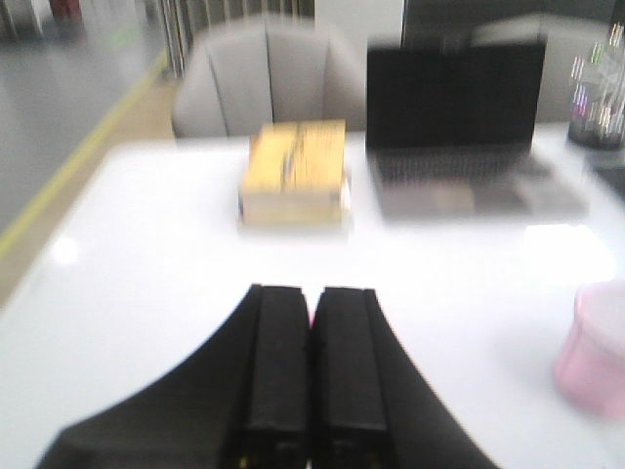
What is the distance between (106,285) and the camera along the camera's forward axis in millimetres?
606

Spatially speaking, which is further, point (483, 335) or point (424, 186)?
point (424, 186)

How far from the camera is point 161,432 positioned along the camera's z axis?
2.52 inches

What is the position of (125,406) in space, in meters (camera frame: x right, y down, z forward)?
(-0.027, 0.028, 0.069)

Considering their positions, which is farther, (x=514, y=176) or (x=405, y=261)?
(x=514, y=176)

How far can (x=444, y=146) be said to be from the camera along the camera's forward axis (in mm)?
861

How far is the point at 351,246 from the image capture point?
0.654 meters

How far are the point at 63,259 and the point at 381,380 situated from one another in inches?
26.31

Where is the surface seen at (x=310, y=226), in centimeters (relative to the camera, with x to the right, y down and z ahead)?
(-0.5, 1.9, 69.1)

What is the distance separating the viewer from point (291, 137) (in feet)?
2.649

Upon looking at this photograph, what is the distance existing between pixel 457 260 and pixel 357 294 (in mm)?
546

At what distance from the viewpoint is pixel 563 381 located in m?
0.452

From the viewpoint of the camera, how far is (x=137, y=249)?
2.176 ft

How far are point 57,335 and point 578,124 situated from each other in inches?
35.69

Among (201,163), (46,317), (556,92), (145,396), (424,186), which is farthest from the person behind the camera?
(556,92)

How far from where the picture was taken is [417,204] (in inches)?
28.33

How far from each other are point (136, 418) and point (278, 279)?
1.774ft

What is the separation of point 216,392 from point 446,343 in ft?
1.580

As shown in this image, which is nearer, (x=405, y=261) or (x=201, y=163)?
(x=405, y=261)

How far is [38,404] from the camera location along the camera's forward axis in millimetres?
470

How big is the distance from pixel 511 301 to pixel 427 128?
38.0 centimetres

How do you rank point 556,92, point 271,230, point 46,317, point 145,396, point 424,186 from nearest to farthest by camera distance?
point 145,396, point 46,317, point 271,230, point 424,186, point 556,92

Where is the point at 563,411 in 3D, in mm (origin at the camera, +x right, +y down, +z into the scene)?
(230, 183, 444)
